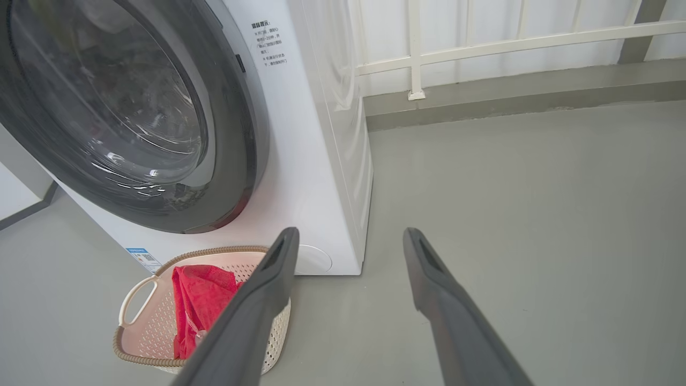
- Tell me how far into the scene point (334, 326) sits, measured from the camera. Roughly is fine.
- 47 cm
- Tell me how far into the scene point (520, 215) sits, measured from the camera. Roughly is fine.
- 58 cm
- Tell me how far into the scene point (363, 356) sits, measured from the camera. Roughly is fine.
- 42 cm
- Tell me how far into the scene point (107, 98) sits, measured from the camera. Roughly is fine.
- 39 cm
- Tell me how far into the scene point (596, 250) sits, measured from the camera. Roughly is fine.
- 47 cm
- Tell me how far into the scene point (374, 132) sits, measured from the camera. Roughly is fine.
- 108 cm
